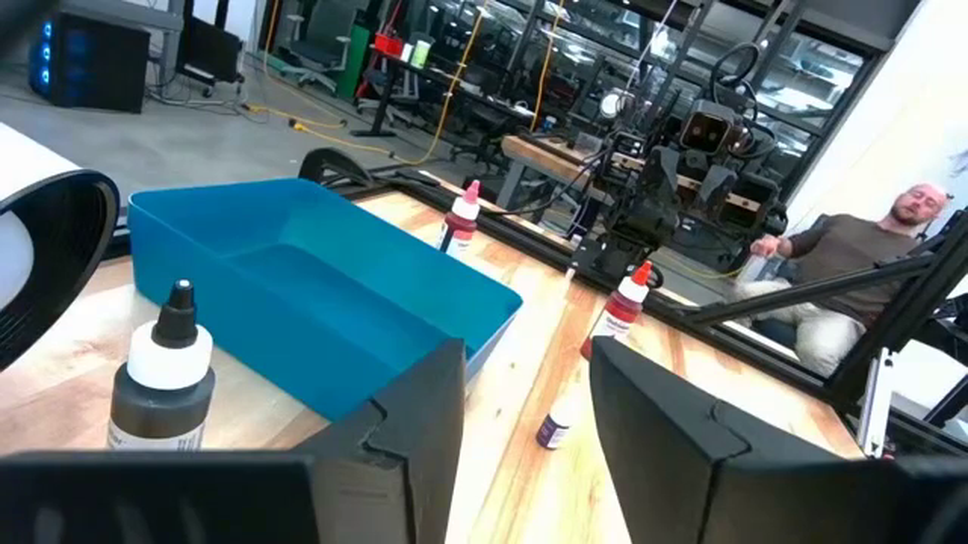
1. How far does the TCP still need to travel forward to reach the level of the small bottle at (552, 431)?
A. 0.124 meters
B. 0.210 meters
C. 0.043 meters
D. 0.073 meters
B
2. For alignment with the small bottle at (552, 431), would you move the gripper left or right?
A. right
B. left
A
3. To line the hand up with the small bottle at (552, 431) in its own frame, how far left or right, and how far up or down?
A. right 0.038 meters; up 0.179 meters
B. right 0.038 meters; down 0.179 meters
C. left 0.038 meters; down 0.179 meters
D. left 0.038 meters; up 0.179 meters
B
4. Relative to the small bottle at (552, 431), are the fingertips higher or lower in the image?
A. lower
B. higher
B
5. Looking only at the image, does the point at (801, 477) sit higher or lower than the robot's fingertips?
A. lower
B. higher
A
